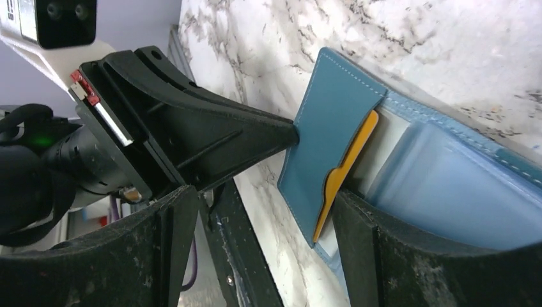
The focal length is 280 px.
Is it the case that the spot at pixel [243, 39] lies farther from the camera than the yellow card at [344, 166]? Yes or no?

yes

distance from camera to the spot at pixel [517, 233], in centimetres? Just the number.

7.8

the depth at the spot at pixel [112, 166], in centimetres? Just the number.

18.6

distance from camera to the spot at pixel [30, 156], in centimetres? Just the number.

17.8

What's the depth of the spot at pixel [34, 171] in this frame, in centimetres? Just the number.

17.4

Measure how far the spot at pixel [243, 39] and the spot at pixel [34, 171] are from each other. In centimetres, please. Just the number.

19.0

